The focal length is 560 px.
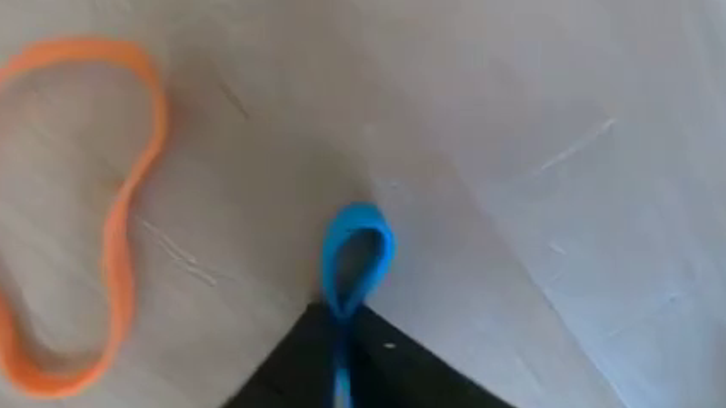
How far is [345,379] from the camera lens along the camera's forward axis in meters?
0.10

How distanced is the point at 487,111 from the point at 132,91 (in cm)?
5.7

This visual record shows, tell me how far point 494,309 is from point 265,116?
0.177 feet

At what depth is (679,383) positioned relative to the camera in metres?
0.11

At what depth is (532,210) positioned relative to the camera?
0.10 meters

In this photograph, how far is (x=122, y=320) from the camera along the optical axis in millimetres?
96

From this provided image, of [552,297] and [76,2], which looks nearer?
[76,2]

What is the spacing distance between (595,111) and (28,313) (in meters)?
0.10

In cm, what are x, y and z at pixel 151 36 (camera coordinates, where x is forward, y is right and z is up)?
(8.4, -3.3, 2.6)

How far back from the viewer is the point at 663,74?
0.09 meters

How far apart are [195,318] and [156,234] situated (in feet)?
0.06

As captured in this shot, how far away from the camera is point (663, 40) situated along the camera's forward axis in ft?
0.30

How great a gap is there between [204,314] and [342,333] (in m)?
0.03

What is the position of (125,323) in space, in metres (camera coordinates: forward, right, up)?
(0.097, -0.044, -0.022)

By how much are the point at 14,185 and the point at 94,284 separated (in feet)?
0.07

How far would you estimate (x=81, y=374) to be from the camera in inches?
3.93

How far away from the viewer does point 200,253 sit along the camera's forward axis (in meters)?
0.10

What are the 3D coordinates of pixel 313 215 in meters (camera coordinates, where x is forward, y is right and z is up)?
(0.095, -0.009, -0.002)

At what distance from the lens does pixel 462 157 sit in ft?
0.31
